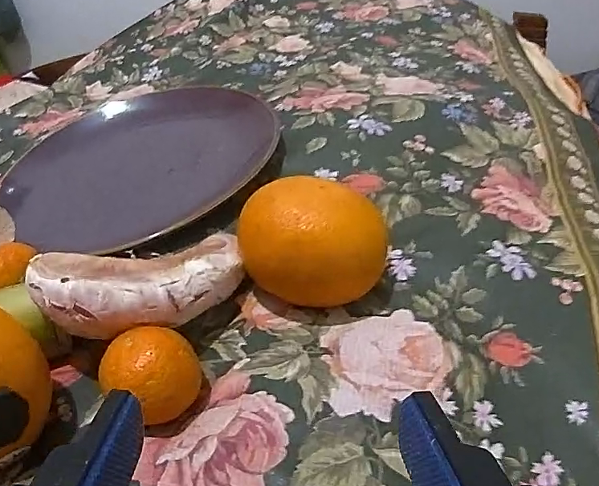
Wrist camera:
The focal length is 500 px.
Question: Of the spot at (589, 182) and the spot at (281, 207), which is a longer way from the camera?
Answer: The spot at (589, 182)

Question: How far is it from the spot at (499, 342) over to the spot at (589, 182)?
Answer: 16.7 centimetres

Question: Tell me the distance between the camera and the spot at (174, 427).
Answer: 16.1 centimetres

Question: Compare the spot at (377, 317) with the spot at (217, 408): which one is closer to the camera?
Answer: The spot at (217, 408)

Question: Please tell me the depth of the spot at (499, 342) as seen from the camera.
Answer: 19.5 centimetres

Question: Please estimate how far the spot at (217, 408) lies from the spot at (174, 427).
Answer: 1.7 centimetres

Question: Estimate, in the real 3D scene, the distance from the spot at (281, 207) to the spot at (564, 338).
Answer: 13.5 centimetres

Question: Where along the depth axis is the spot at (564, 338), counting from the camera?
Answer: 19.2 centimetres

